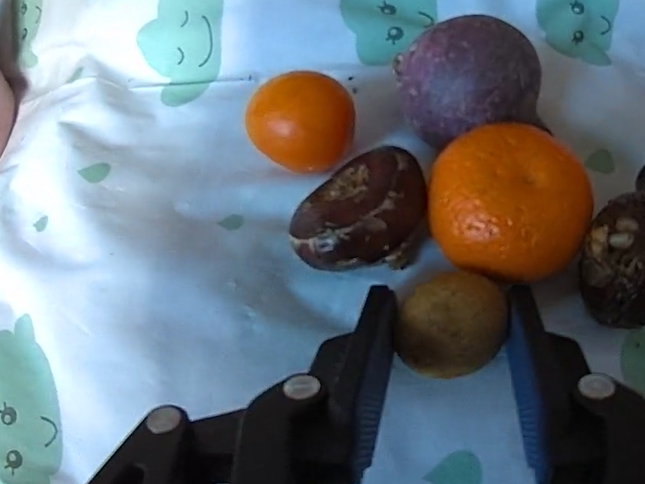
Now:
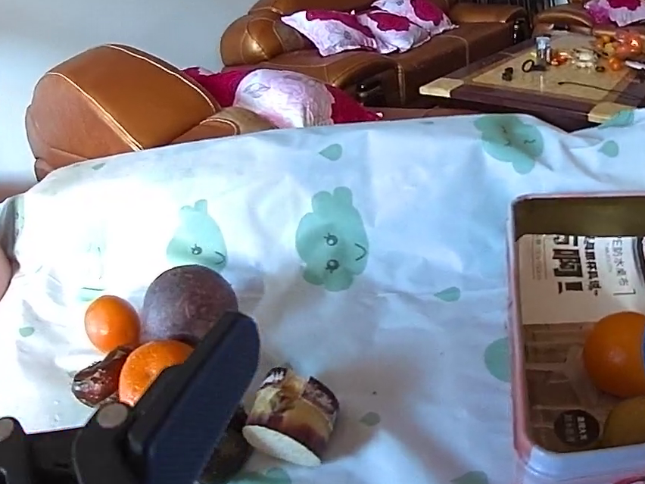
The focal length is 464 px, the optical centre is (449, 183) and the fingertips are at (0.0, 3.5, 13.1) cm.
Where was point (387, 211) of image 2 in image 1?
out of view
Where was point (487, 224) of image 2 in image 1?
out of view
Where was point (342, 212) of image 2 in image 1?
out of view
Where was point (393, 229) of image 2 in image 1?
out of view
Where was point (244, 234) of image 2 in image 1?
out of view
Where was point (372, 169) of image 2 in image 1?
out of view
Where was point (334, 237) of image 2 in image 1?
[581, 5]
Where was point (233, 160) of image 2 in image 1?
out of view
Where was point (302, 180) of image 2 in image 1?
out of view
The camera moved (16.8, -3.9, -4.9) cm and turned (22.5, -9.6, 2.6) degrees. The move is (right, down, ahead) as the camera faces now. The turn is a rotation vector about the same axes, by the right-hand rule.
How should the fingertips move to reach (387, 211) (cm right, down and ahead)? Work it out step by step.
In image 1: out of view, so can't triangulate
Estimated depth ≈ 26.6 cm
Right of the camera = (x - centre x) * depth / focal length = (387 - 449) * 26.6 / 464 = -3.6 cm
Down from the camera = (y - centre y) * depth / focal length = (211 - 183) * 26.6 / 464 = 1.6 cm
Offset = (right, down, depth) - fingertips = (-3.6, 1.6, 26.6) - (0.0, 3.5, 13.1) = (-3.6, -1.9, 13.5) cm
Between the fingers? no
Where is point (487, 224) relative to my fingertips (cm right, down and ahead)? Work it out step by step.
In image 1: out of view, so can't triangulate
Estimated depth ≈ 26.5 cm
Right of the camera = (x - centre x) * depth / focal length = (487 - 449) * 26.5 / 464 = 2.2 cm
Down from the camera = (y - centre y) * depth / focal length = (224 - 183) * 26.5 / 464 = 2.3 cm
Offset = (right, down, depth) - fingertips = (2.2, 2.3, 26.5) - (0.0, 3.5, 13.1) = (2.2, -1.2, 13.4) cm
Between the fingers? no
